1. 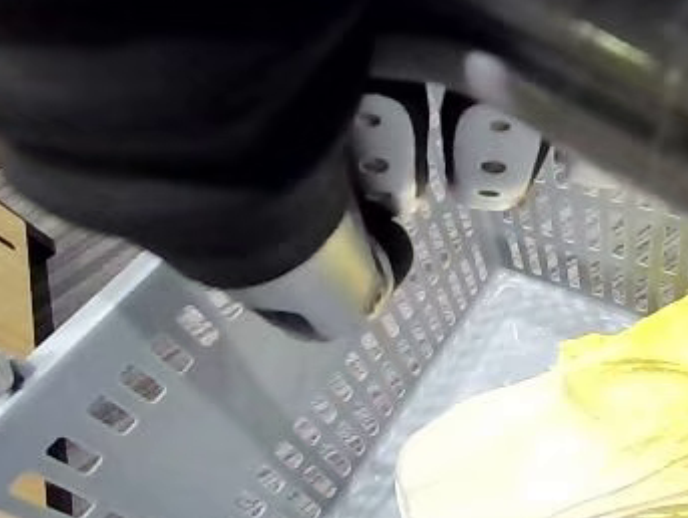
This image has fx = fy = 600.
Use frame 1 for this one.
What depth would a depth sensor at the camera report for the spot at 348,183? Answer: Roughly 84 millimeters from the viewpoint.
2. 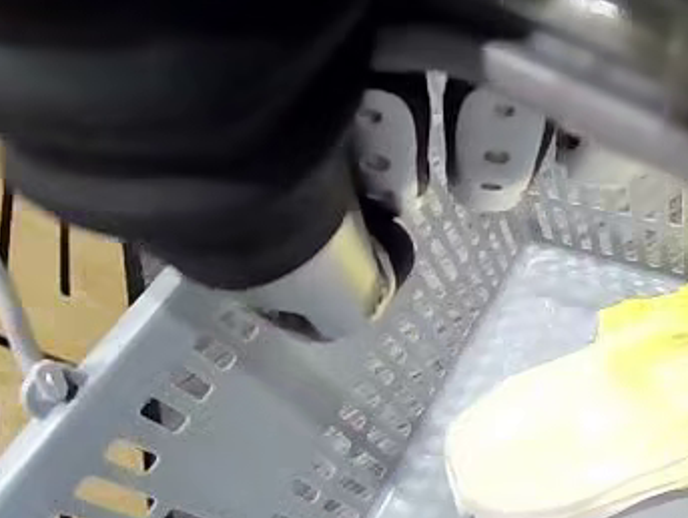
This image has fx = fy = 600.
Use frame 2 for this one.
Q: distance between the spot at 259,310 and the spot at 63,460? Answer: Estimated: 111 millimeters.
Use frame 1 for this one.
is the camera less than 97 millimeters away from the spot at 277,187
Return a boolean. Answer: True
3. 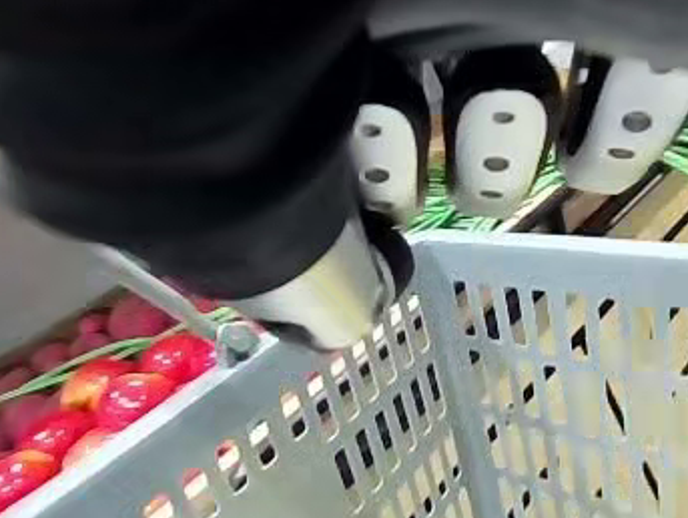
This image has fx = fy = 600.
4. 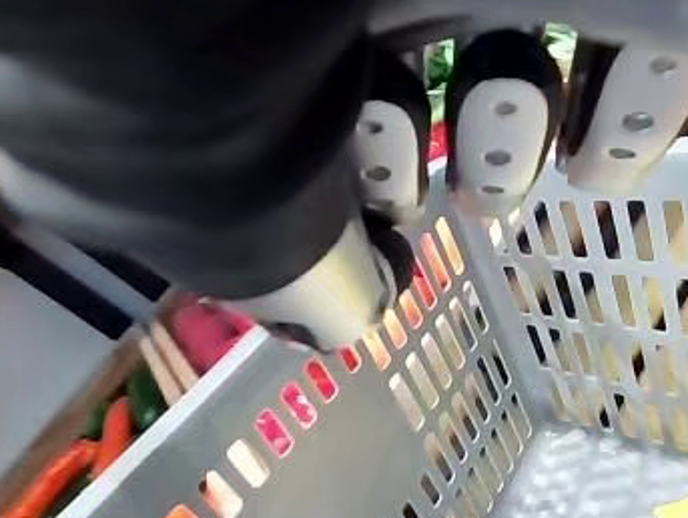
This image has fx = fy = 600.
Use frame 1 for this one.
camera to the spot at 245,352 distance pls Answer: About 245 millimeters from the camera.
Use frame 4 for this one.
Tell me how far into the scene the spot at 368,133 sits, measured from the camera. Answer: About 99 millimeters.
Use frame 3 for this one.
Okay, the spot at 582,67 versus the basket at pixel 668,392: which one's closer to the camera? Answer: The spot at 582,67 is in front.
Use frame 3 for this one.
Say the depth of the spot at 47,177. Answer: I'd say 66 millimeters.
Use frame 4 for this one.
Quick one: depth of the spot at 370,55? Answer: 71 millimeters.
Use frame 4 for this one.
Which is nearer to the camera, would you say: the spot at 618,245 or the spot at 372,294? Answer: The spot at 372,294 is closer to the camera.
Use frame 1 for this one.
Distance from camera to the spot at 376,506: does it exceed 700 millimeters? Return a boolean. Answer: False
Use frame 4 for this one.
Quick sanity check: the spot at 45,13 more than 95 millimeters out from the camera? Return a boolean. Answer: False
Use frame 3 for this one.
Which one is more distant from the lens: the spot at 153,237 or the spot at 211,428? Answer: My answer is the spot at 211,428.
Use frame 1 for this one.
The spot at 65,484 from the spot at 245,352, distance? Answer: Approximately 73 millimeters.
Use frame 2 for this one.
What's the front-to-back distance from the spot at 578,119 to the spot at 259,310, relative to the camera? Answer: 35 millimeters farther.
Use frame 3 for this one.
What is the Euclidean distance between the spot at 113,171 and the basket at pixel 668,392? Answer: About 247 millimeters.
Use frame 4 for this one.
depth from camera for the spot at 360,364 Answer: Looks like 278 millimeters.
